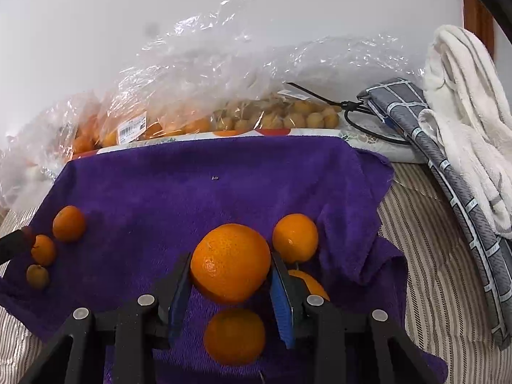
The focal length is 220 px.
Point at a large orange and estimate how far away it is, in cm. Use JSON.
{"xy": [230, 261], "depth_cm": 9.7}
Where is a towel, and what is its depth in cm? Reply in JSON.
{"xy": [149, 202], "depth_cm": 21.0}
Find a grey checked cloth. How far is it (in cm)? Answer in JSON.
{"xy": [397, 101], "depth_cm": 17.2}
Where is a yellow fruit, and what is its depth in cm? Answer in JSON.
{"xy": [235, 335], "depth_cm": 9.4}
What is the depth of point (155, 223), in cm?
19.0
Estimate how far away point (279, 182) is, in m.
0.188
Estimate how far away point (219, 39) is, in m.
0.224
